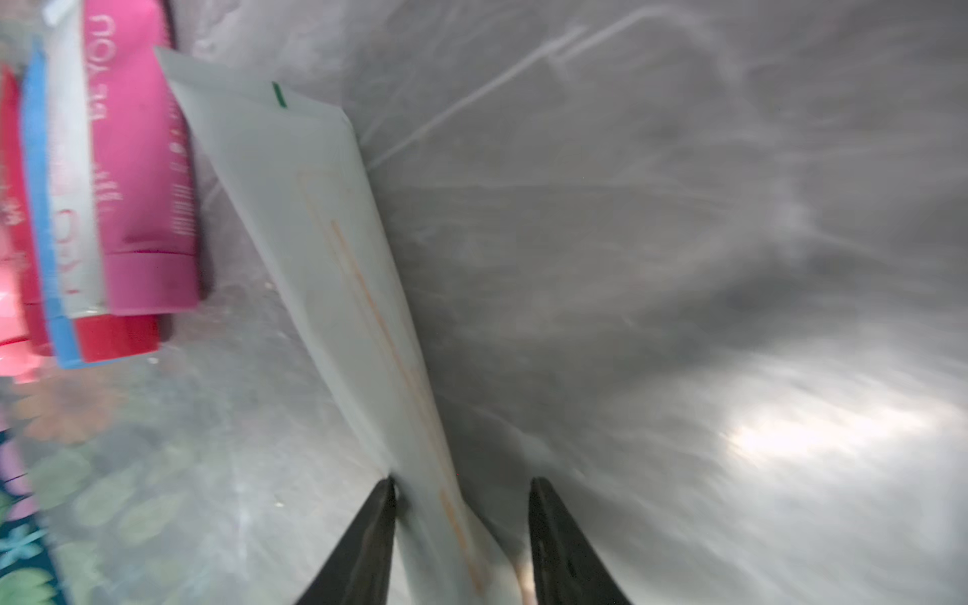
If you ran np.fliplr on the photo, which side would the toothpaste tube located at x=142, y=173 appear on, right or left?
Right.
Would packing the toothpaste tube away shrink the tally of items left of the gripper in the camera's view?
Yes.
